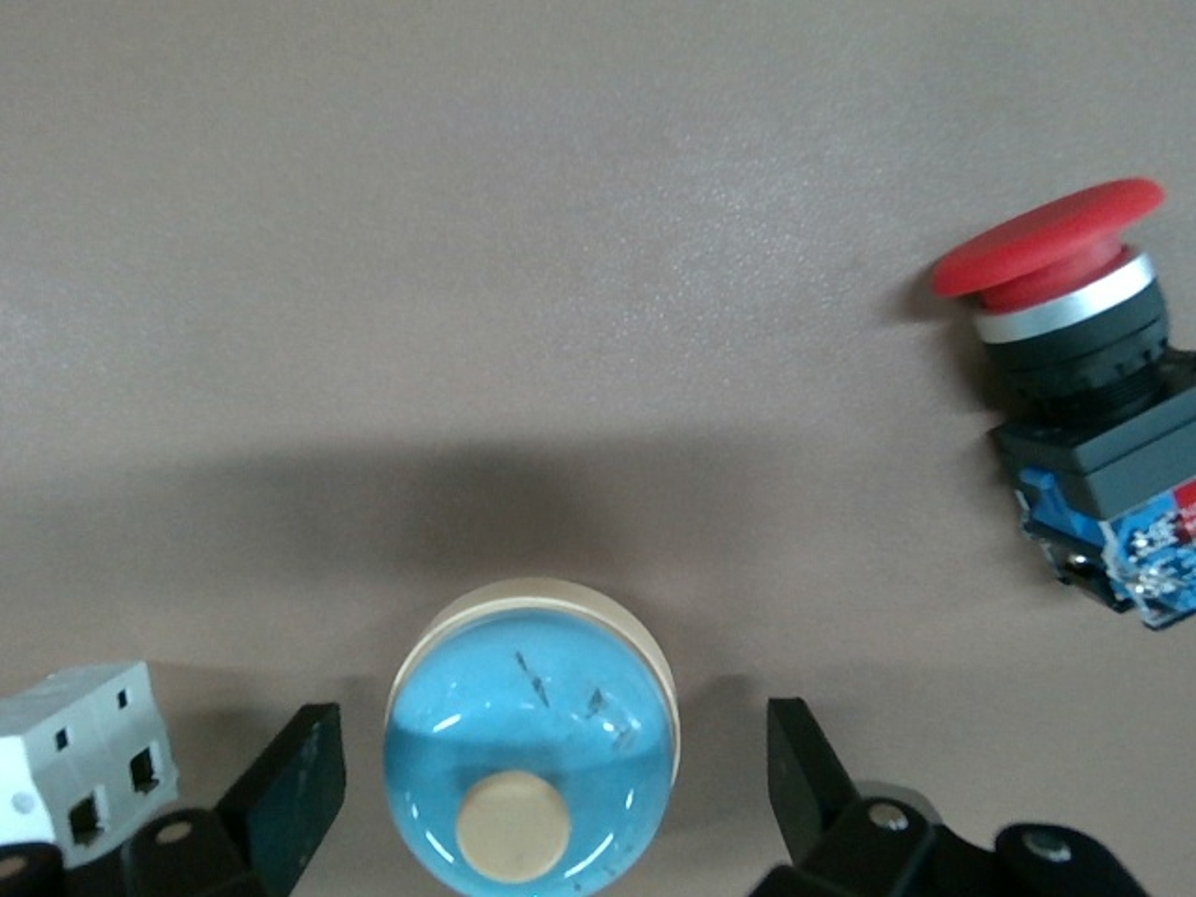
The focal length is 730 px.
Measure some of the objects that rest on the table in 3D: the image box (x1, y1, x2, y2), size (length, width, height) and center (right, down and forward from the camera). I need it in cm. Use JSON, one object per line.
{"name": "red emergency stop button", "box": [933, 178, 1164, 314], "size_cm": [3.4, 1.5, 3.3], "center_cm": [8.1, -3.6, 13.5]}

